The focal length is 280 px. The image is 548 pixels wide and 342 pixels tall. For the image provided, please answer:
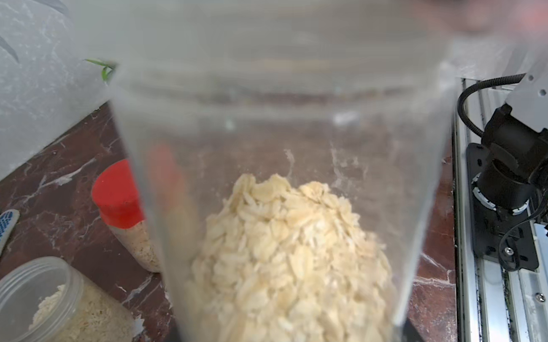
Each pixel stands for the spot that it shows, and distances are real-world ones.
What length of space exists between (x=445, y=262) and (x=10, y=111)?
73.6 centimetres

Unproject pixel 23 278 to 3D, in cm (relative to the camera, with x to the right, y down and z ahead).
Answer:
(-21.1, 8.4, 27.4)

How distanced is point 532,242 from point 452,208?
97 mm

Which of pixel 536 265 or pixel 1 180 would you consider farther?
pixel 1 180

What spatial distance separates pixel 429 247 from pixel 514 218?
0.124 m

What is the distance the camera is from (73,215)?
0.464 m

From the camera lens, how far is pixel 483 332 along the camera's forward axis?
0.305 metres

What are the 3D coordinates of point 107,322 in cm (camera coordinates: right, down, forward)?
(-15.7, 13.5, 30.4)

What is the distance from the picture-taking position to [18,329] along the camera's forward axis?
0.272 meters

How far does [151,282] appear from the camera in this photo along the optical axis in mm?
383

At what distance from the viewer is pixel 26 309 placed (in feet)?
0.934

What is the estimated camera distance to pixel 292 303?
6.3 cm

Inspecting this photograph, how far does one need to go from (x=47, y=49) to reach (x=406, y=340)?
722 millimetres

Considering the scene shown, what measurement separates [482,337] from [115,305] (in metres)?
0.393

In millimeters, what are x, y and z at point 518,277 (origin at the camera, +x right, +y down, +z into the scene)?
(300, 122, 327)

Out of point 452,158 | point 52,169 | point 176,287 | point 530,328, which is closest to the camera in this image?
point 176,287

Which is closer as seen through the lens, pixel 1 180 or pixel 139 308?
pixel 139 308

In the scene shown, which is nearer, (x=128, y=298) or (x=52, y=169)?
(x=128, y=298)

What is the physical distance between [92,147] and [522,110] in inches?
26.15

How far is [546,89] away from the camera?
0.249 m

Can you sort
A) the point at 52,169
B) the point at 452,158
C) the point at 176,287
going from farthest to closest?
1. the point at 52,169
2. the point at 452,158
3. the point at 176,287

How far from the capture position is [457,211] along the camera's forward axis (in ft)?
1.311

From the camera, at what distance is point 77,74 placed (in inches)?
24.61
